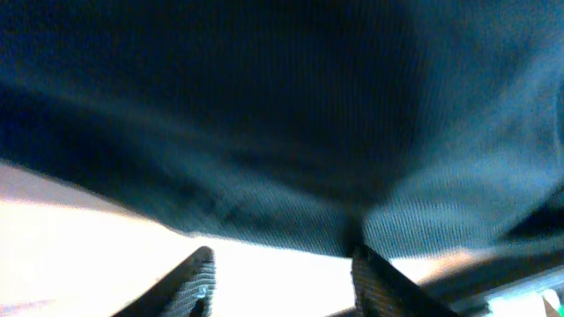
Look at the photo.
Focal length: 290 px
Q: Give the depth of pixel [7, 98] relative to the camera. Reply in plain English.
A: The depth is 2.4 inches.
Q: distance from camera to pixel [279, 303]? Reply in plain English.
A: The camera is 6.5 inches from pixel [279, 303].
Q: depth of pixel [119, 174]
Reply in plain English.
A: Close to 3.0 inches.
